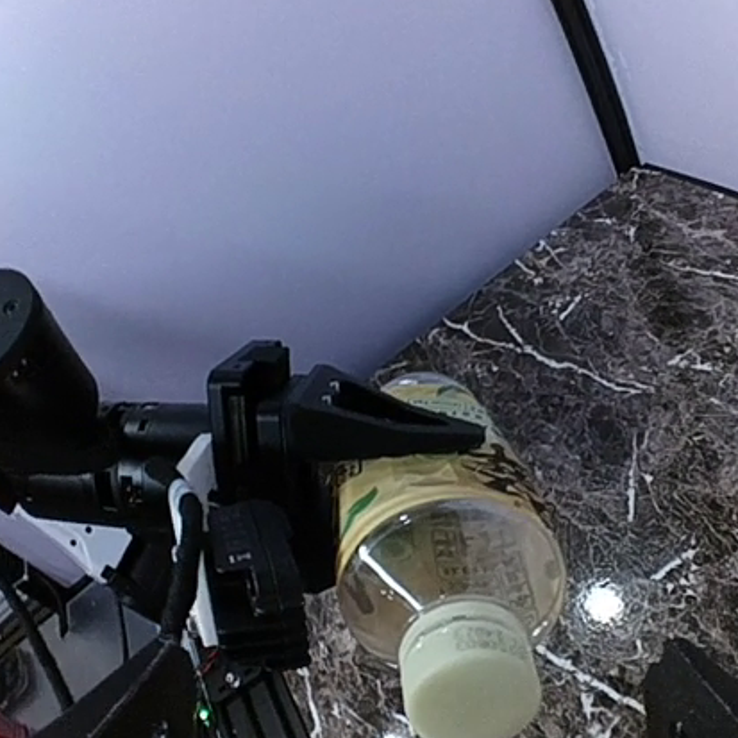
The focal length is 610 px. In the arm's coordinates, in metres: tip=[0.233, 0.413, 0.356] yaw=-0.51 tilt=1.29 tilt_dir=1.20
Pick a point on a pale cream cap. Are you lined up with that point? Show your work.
Pale cream cap: pixel (470, 687)
Where the gripper would land, going straight down: (490, 717)
Gap right in the image ~ -0.002 m
Gap up in the image ~ 0.006 m
Image right, in the arm's axes = (cos(yaw), sin(yaw)) = (cos(-0.51), sin(-0.51)) = (0.873, -0.488)
Image up, in the arm's axes = (-sin(yaw), cos(yaw)) = (0.488, 0.873)
Move = gap right * image right + gap up * image up = -0.002 * (0.873, -0.488) + 0.006 * (0.488, 0.873) = (0.001, 0.006) m
Target = tip + move = (0.233, 0.413) + (0.001, 0.006) = (0.234, 0.419) m
Distance to move = sqrt(0.001**2 + 0.006**2) = 0.006 m
Lined up (within 0.02 m)? 0.006 < 0.02, so yes
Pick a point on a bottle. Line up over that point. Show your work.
Bottle: pixel (451, 563)
Where the gripper would land, going straight down: (490, 717)
Gap right in the image ~ -0.010 m
Gap up in the image ~ 0.043 m
Image right, in the arm's axes = (cos(yaw), sin(yaw)) = (cos(-0.51), sin(-0.51)) = (0.873, -0.488)
Image up, in the arm's axes = (-sin(yaw), cos(yaw)) = (0.488, 0.873)
Move = gap right * image right + gap up * image up = -0.010 * (0.873, -0.488) + 0.043 * (0.488, 0.873) = (0.012, 0.042) m
Target = tip + move = (0.233, 0.413) + (0.012, 0.042) = (0.245, 0.455) m
Distance to move = sqrt(0.012**2 + 0.042**2) = 0.044 m
Already lined up (within 0.02 m)? 0.044 >= 0.02, so no
